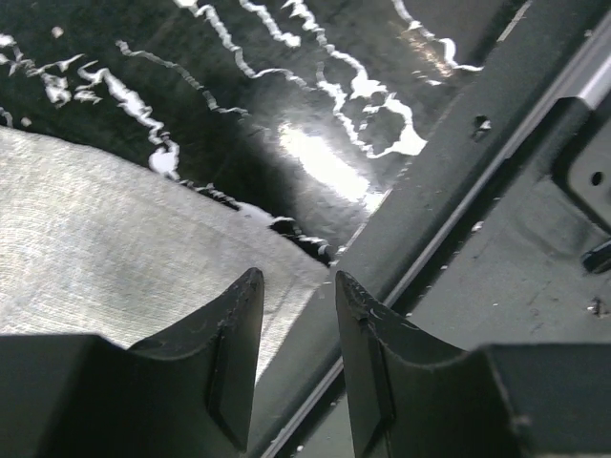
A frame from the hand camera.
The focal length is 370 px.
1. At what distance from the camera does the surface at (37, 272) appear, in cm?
13.6 cm
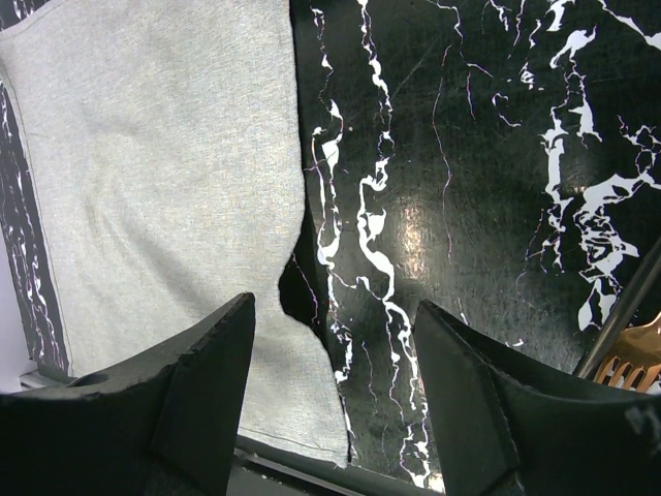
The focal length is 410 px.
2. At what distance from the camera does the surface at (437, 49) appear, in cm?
24.2 cm
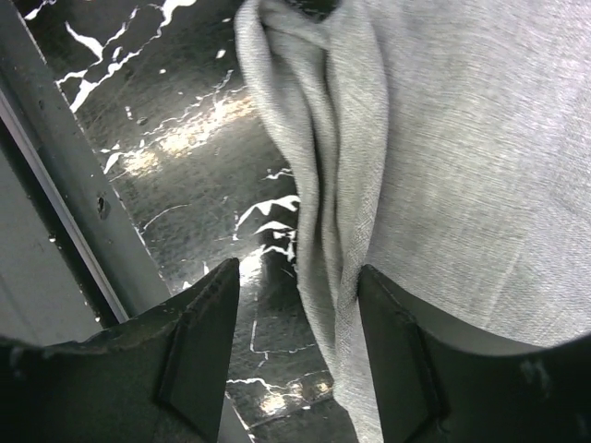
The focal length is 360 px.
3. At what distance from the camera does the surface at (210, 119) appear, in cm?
17.5 cm
